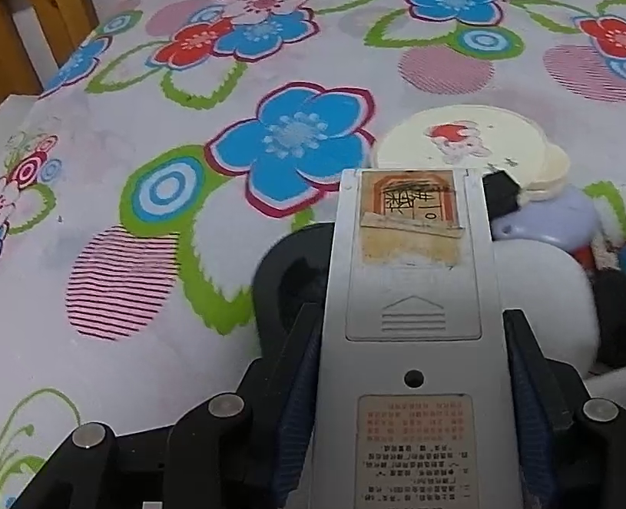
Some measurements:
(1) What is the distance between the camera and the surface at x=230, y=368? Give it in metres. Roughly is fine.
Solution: ~0.16 m
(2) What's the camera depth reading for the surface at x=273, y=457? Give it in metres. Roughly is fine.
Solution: ~0.08 m
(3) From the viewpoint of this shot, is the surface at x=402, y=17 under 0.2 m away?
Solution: no
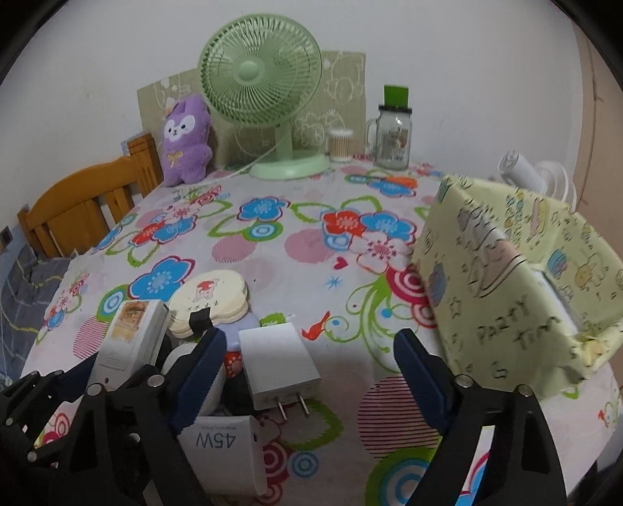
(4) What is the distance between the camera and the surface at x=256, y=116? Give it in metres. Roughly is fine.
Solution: ~0.34 m
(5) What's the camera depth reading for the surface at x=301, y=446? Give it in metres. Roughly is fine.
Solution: ~0.11 m
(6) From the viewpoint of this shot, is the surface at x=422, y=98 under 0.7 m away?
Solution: yes
